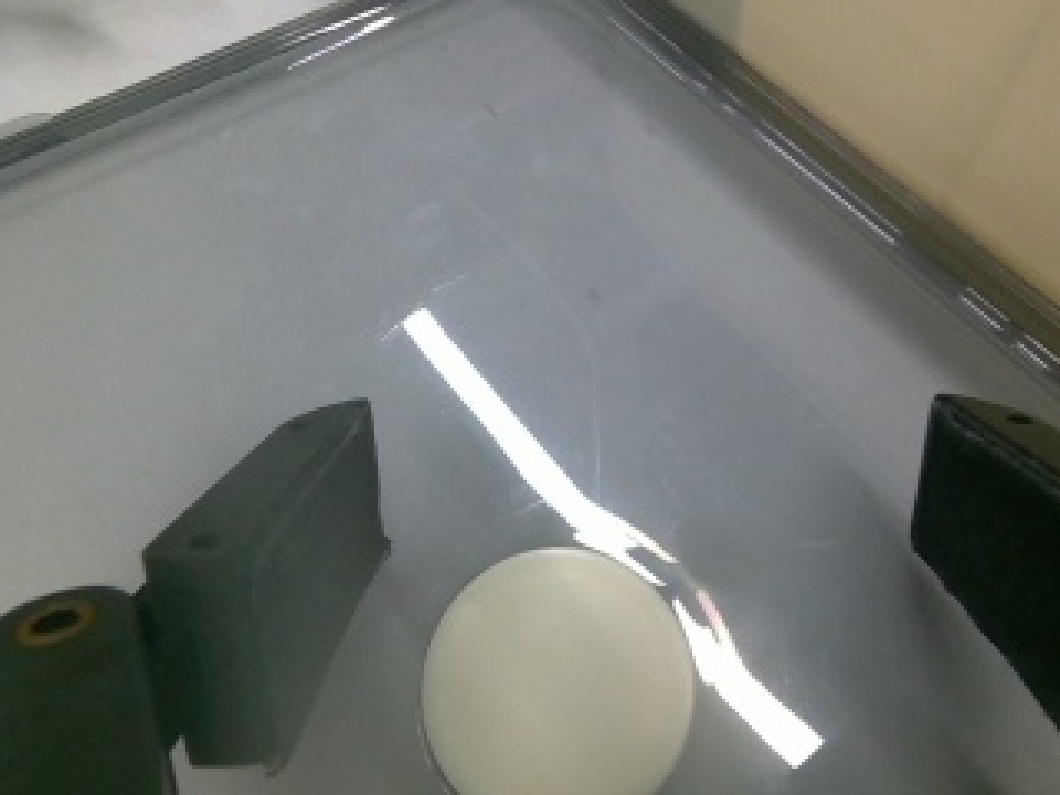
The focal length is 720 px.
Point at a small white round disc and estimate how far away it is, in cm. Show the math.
Pixel: (558, 670)
Edge pixels: (425, 672), (690, 672)
Size in pixels = 690 - 425 = 265 px
True size ≈ 3.5 cm
Depth = focal length × true size / size in pixels = 720 × 3.5 / 265 = 9.5 cm
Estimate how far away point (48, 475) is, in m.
0.113
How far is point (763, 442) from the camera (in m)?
0.115
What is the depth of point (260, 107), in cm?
15.5
